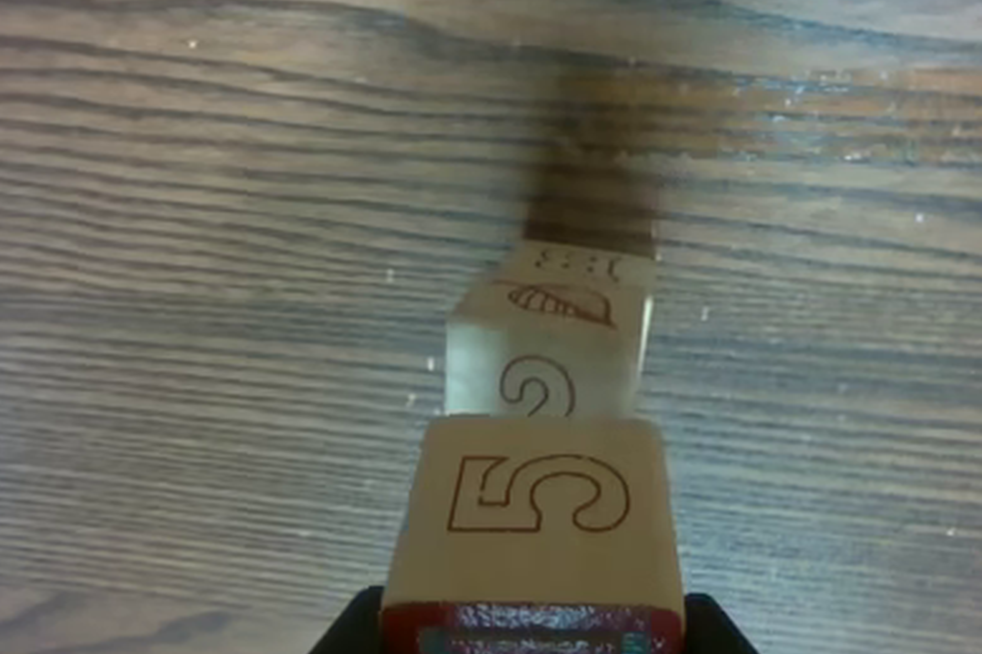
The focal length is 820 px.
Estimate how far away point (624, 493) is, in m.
0.09
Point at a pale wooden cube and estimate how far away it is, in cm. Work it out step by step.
Location: (551, 316)
Edge pixels: (448, 326), (647, 333)
Size in the image = sqrt((647 - 448)**2 + (333 - 326)**2) = 199 px
Physical size ~ 3.3 cm
Distance from the camera = focal length * physical size / size in the image = 820 * 3.3 / 199 = 13.6 cm
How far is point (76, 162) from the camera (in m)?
0.19
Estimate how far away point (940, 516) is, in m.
0.19
